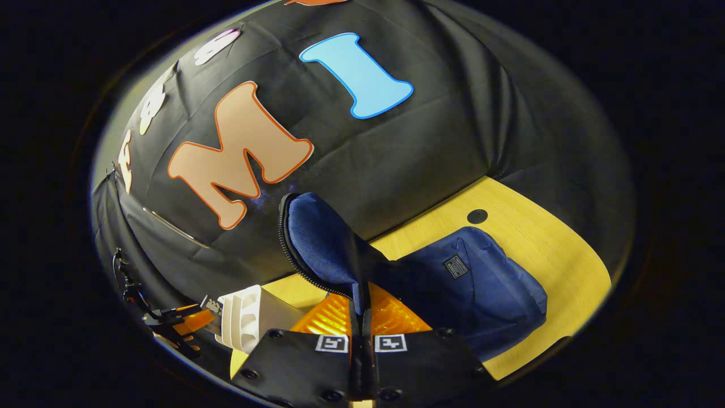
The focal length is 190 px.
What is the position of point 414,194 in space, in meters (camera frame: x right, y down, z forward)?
(0.146, -0.046, 0.484)

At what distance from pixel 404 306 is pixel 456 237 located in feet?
0.936

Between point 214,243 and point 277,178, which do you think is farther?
point 214,243

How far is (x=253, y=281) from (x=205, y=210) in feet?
1.428

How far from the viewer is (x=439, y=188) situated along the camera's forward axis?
1.586 feet

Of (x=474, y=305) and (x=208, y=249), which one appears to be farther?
(x=208, y=249)

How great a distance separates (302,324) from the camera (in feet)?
0.258

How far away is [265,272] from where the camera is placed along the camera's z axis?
0.620 m

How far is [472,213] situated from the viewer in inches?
16.72

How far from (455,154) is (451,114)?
12.6 cm

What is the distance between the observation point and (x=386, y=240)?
0.535 meters

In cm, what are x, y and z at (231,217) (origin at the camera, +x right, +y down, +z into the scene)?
(-38.2, 2.8, 43.2)

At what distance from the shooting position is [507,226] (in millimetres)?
320

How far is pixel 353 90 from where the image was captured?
31.9cm

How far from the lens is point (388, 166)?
1.403ft

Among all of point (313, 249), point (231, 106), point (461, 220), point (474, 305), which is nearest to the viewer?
point (313, 249)

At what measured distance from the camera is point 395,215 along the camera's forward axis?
52.0cm

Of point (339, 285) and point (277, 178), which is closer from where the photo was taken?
point (339, 285)

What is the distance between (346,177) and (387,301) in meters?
0.365

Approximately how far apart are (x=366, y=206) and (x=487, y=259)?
332 mm

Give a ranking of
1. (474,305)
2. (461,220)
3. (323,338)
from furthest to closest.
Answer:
(461,220) → (474,305) → (323,338)

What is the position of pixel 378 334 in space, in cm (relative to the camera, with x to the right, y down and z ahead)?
(0.9, 7.3, 7.3)
